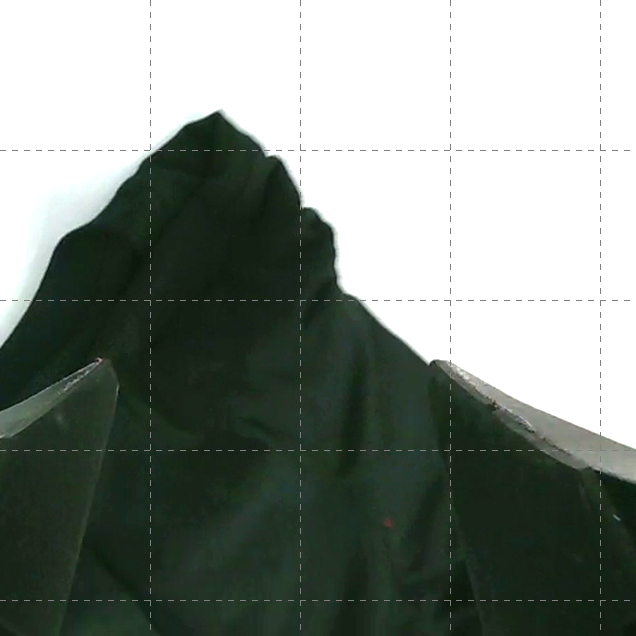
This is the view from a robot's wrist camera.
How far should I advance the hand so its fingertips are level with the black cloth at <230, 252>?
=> 0.068 m
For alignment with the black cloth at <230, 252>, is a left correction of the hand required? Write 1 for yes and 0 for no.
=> 1
